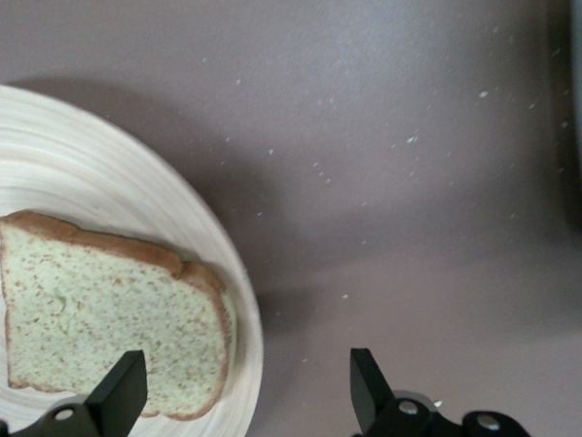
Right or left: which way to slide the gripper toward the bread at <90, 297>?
Left

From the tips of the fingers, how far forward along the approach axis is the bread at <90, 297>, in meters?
About 0.049 m

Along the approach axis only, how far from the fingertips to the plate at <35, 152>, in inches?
About 1.8 in

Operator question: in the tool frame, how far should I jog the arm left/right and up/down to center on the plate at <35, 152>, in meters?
Left by 0.114 m, up by 0.092 m

